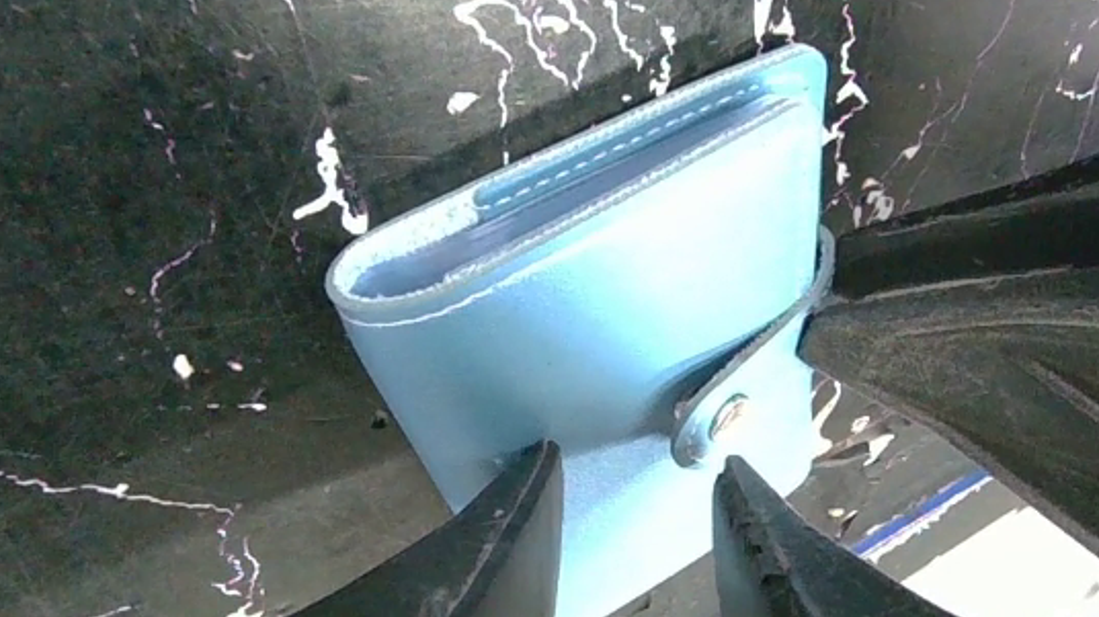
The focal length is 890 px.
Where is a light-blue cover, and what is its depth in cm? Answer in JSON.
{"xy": [591, 294], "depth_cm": 12.3}
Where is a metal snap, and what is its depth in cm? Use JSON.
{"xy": [718, 419], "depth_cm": 15.1}
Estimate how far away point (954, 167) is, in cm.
18.6
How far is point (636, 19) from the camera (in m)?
0.12
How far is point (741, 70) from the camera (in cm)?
13.2
